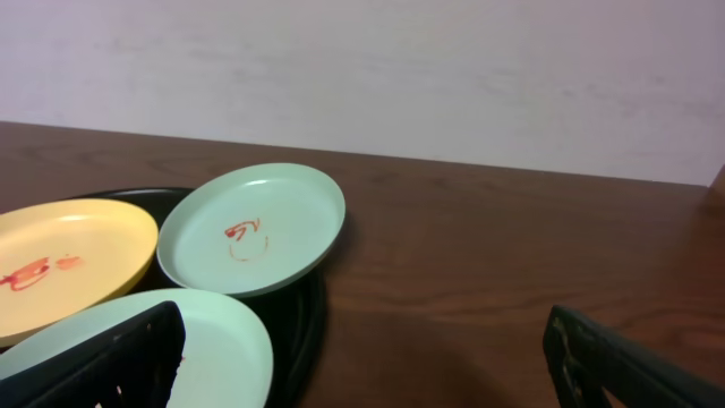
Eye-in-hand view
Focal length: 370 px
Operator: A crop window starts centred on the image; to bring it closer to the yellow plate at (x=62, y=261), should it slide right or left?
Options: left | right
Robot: left
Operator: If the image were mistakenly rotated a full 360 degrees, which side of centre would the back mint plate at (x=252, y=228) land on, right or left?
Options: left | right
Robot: left
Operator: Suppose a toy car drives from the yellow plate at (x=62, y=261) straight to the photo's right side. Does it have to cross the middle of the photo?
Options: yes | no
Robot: yes
